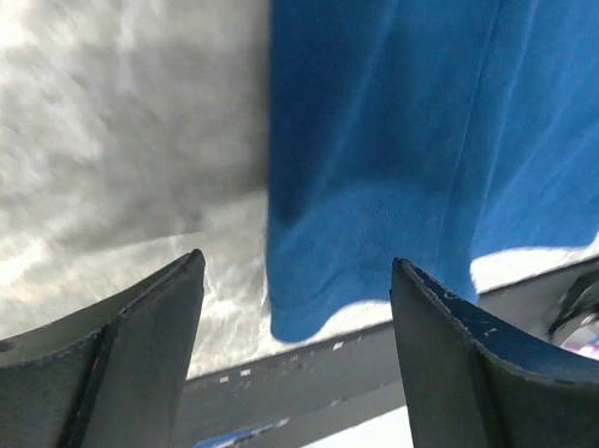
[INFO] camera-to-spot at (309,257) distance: 18 centimetres
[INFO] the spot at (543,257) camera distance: 29 centimetres
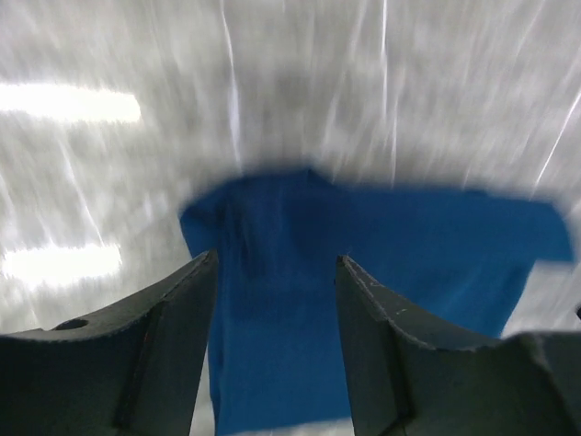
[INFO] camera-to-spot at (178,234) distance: 22 centimetres
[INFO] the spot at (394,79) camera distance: 23 centimetres
